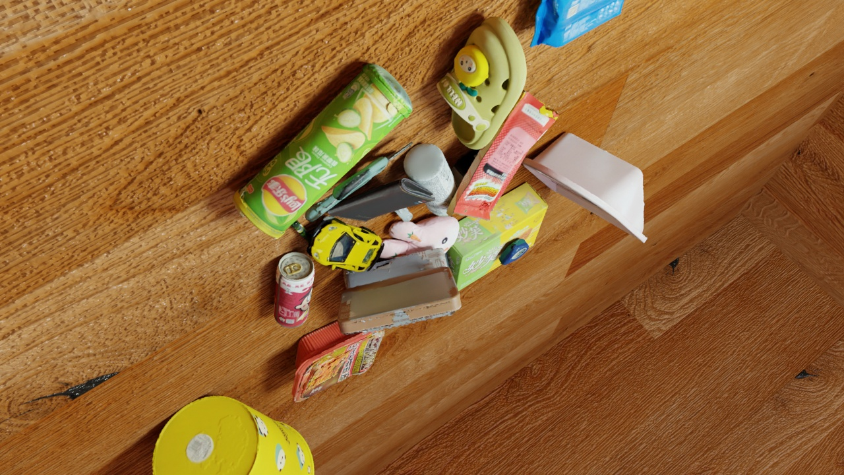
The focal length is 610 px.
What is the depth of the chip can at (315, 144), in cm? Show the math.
Edges: (252, 223), (397, 80)
Physical size across the view ≈ 22.6 cm
Apparent size = √((397 − 252)² + (223 − 80)²) = 204 px
Depth = focal length × physical size ÷ apparent size = 610 × 22.6 ÷ 204 = 67.6 cm
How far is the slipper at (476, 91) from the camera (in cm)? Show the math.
Edges: (517, 36), (454, 132)
Physical size across the view ≈ 14.2 cm
Apparent size = √((517 − 454)² + (132 − 36)²) = 115 px
Depth = focal length × physical size ÷ apparent size = 610 × 14.2 ÷ 115 = 75.3 cm
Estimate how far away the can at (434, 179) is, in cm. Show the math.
Edges: (408, 152), (447, 214)
Physical size across the view ≈ 10.9 cm
Apparent size = √((447 − 408)² + (214 − 152)²) = 73 px
Depth = focal length × physical size ÷ apparent size = 610 × 10.9 ÷ 73 = 91.1 cm
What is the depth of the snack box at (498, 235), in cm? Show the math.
Edges: (448, 262), (547, 205)
Physical size across the view ≈ 22.6 cm
Apparent size = √((547 − 448)² + (262 − 205)²) = 114 px
Depth = focal length × physical size ÷ apparent size = 610 × 22.6 ÷ 114 = 120.9 cm
